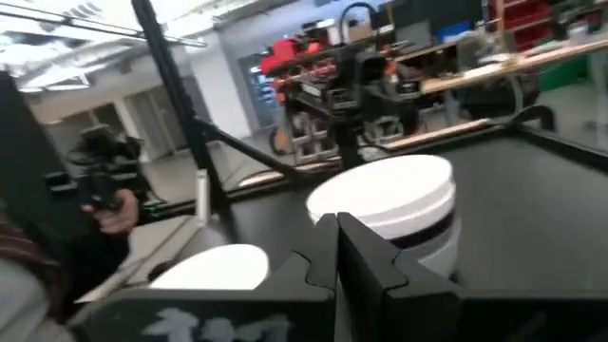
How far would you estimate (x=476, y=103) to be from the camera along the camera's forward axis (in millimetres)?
2693

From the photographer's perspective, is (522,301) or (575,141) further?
(575,141)

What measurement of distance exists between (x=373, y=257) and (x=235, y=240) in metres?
0.532

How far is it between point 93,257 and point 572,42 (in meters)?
2.991

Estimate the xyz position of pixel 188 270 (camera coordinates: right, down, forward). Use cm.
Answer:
(-15.3, 12.7, 40.1)

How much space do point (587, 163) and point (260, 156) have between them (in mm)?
611

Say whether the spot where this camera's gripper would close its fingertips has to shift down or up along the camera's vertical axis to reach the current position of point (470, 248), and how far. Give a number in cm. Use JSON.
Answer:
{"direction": "down", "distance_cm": 7.2}

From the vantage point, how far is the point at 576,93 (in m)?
3.431

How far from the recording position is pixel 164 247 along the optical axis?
0.633 meters

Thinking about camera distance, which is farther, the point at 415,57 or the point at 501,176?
the point at 415,57

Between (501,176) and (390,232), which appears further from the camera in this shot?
(501,176)

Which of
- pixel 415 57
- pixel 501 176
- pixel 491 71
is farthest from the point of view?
pixel 415 57

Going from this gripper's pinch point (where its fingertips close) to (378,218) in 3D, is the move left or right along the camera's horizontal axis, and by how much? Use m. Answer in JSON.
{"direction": "right", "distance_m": 0.055}

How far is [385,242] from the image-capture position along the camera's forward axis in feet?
0.262

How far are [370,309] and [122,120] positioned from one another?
5213 millimetres

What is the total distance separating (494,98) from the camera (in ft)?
8.471

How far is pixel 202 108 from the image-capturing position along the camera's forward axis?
4.774 meters

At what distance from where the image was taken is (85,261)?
532 mm

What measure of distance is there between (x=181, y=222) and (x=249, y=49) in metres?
4.350

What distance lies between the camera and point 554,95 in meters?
3.581

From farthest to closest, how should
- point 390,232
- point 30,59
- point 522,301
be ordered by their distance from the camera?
point 30,59, point 390,232, point 522,301

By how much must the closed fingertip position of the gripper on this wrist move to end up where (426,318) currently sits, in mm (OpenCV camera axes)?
(7, 2, -66)

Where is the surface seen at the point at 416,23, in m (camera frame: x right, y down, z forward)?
(1.280, -1.728, 3.529)

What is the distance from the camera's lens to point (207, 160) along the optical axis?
2.484ft

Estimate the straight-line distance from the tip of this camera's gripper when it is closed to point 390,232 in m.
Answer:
0.182

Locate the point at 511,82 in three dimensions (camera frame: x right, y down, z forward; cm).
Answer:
(167.8, -74.1, 248.7)

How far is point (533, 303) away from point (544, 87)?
4.489 metres
